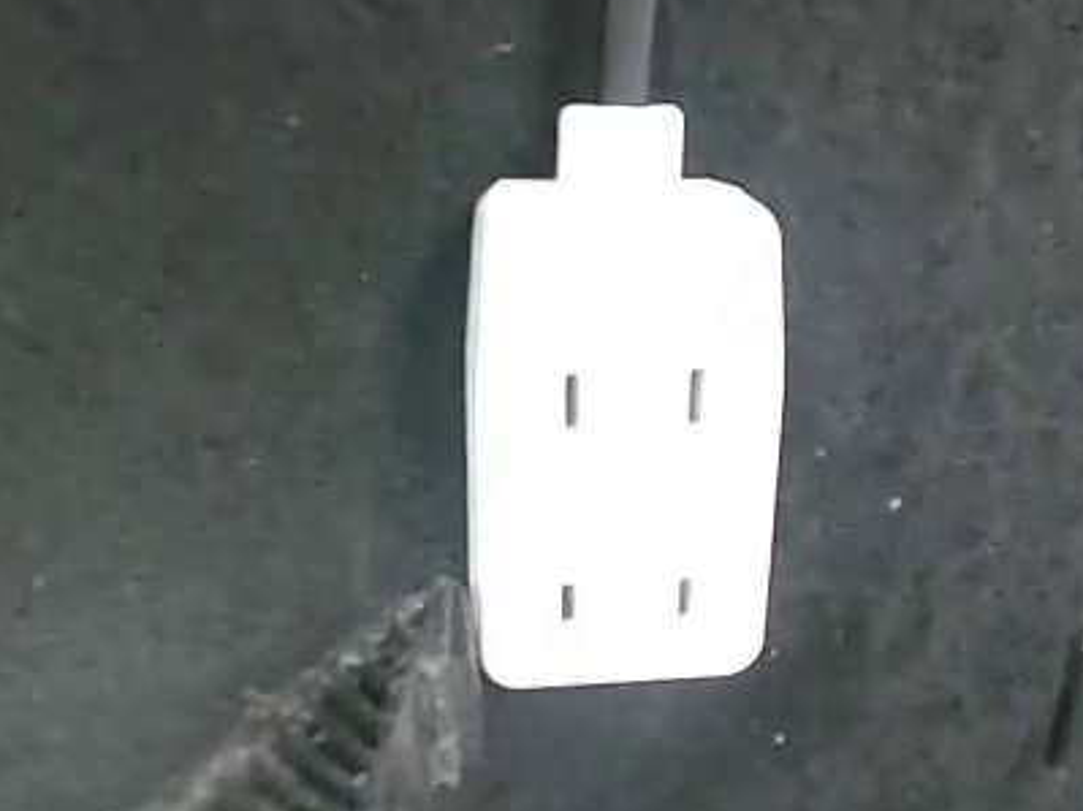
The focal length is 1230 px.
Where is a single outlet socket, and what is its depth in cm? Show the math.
Pixel: (625, 438)
Opposite edges: (470, 259), (780, 259)
Apparent span = 780 - 470 = 310 px
Actual span ≈ 3.0 cm
Distance from the camera = focal length · actual span / apparent span = 1230 · 3.0 / 310 = 11.9 cm
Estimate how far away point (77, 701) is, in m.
0.13
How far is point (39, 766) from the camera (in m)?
0.13
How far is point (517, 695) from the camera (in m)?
0.14
